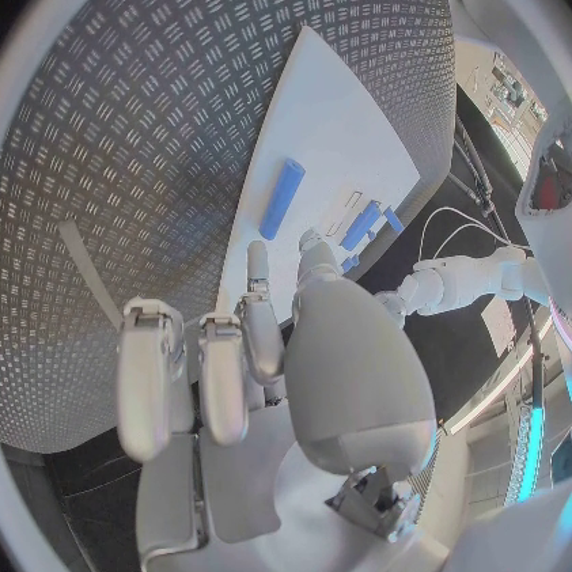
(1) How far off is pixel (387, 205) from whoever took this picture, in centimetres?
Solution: 30.1
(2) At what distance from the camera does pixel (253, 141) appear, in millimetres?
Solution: 98
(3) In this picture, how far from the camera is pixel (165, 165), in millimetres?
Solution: 75
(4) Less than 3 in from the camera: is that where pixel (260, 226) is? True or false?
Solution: false
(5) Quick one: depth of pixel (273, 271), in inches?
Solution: 9.0
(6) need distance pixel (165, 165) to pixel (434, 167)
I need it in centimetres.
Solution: 50.9
